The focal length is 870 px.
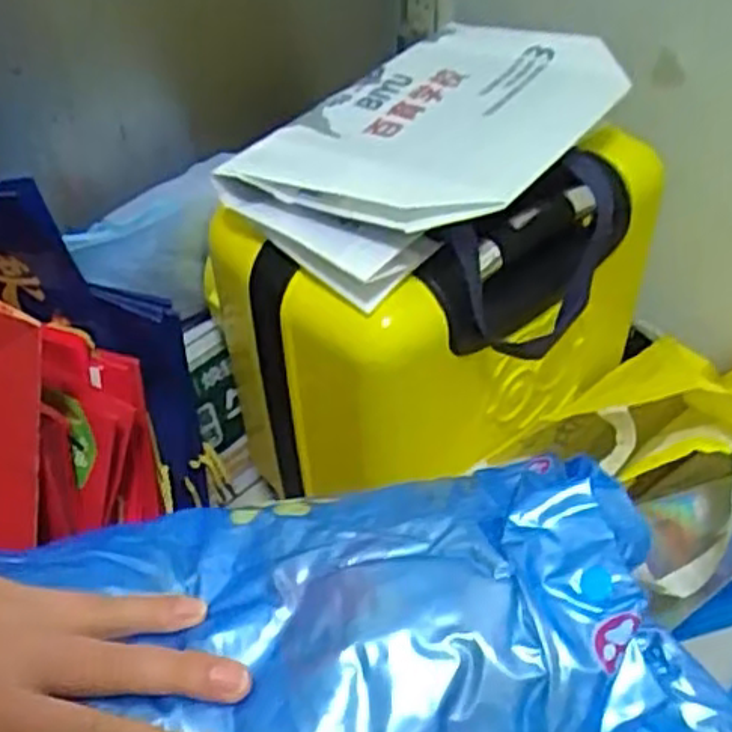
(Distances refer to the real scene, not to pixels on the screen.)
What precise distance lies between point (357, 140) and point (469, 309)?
15.3cm

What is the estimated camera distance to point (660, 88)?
0.917m

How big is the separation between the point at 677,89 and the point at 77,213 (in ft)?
1.998

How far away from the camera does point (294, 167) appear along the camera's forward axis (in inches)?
25.21

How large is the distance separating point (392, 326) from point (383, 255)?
5.2cm

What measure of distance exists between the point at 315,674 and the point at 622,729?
0.378ft

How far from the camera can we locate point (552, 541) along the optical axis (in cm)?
33.2

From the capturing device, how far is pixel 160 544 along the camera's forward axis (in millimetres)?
370

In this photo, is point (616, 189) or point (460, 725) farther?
point (616, 189)

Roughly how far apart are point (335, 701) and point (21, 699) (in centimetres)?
10.4

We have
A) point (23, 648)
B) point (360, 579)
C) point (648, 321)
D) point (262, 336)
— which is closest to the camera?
point (23, 648)

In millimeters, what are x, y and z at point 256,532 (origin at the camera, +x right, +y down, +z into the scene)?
(-46, 70, 365)

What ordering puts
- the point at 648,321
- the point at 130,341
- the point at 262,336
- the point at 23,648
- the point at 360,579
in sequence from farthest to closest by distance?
the point at 648,321 > the point at 262,336 > the point at 130,341 > the point at 360,579 > the point at 23,648

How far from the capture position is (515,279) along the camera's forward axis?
0.706 m

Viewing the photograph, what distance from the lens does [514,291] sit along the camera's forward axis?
0.712 meters

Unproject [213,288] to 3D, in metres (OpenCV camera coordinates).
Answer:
(-0.142, -0.071, 0.816)

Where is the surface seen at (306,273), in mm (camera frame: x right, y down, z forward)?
(-42, -64, 615)

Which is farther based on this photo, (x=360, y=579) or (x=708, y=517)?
(x=708, y=517)

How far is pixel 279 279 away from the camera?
0.663 m

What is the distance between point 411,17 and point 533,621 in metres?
0.985

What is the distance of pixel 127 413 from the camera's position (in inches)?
25.95

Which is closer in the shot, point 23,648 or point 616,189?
point 23,648

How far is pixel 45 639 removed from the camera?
29.2 centimetres
